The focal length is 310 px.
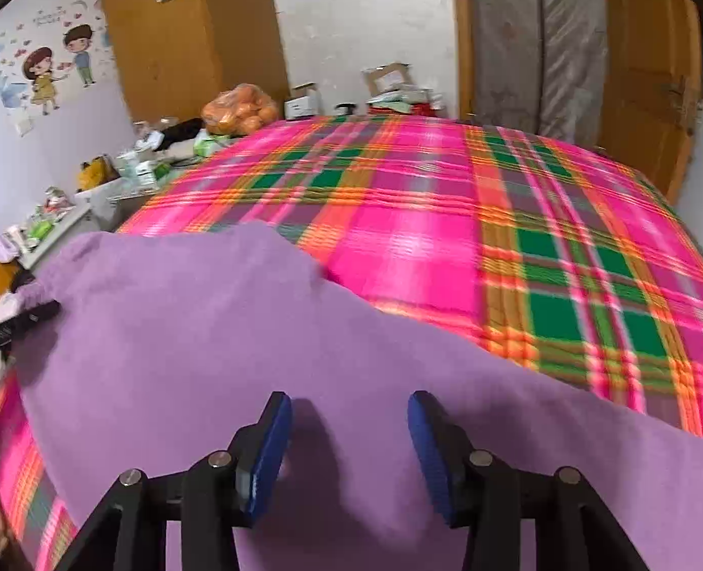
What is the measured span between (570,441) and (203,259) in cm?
24.6

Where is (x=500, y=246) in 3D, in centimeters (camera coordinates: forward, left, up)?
(20.5, -10.7, 3.0)

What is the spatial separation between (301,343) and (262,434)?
6.5cm

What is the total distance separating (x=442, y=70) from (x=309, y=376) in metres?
1.630

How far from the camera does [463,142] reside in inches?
15.12

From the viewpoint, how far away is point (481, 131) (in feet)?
1.420

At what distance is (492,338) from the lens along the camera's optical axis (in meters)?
0.150

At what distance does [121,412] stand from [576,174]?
0.510m

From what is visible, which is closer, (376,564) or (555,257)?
(376,564)

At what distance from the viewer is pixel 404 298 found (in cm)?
17.6

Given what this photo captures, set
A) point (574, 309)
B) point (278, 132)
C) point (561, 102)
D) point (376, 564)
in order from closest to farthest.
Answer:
point (376, 564) → point (574, 309) → point (278, 132) → point (561, 102)

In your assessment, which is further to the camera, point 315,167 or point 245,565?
point 315,167

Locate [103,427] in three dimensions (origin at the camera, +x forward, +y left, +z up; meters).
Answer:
(0.121, 0.143, -0.077)

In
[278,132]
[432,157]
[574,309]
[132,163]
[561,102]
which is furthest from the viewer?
[561,102]

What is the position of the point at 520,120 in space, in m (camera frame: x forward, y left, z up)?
(1.424, -0.960, 0.977)

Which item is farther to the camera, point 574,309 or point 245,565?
point 574,309

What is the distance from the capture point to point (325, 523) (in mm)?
89

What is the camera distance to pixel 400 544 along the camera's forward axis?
0.080 meters

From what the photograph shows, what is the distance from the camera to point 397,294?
0.179 metres

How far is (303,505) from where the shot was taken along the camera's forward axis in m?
0.095

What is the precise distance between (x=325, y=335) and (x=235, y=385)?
50 millimetres

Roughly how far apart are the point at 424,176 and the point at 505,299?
0.175 m

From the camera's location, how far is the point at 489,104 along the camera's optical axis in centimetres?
142.1
